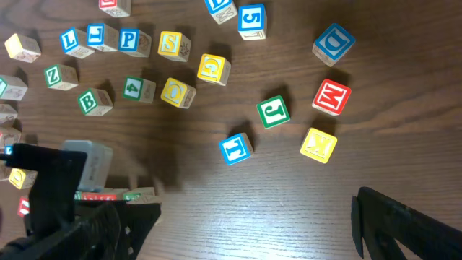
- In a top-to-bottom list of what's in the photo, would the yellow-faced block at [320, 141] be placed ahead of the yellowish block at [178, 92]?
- No.
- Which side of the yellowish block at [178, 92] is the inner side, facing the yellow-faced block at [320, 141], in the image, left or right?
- Right.
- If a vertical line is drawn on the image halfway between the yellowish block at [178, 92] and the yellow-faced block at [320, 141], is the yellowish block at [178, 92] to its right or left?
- Left.
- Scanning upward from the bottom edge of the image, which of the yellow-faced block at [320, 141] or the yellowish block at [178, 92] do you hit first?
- The yellow-faced block.
